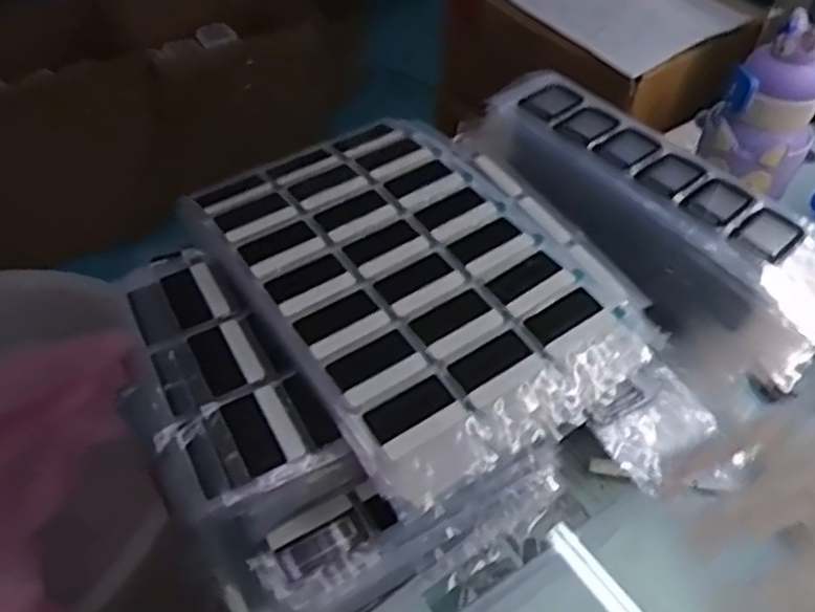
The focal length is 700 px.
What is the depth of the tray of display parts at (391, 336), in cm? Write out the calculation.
Opposite edges: (320, 143), (538, 440)
Actual size ≈ 25.8 cm
Apparent size = sqrt((538 - 320)^2 + (440 - 143)^2) = 368 px
Distance = focal length * actual size / apparent size = 700 * 25.8 / 368 = 49.1 cm
